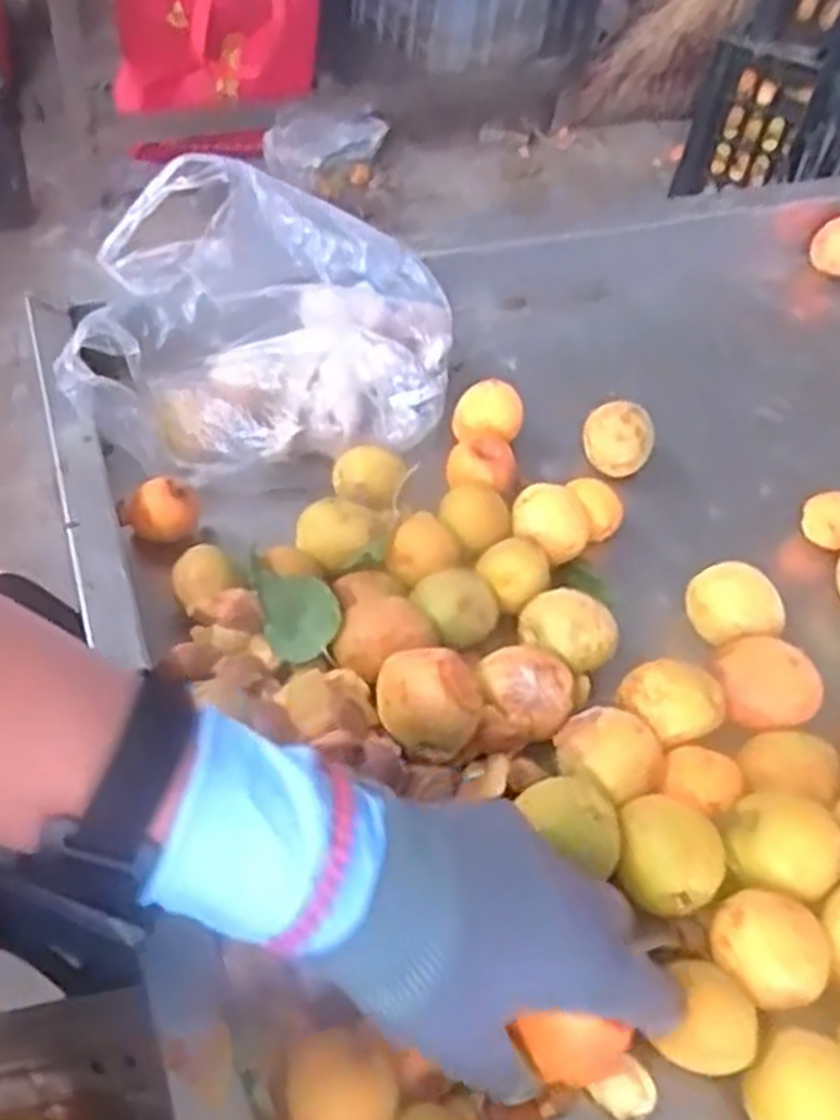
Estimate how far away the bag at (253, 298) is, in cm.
62.8
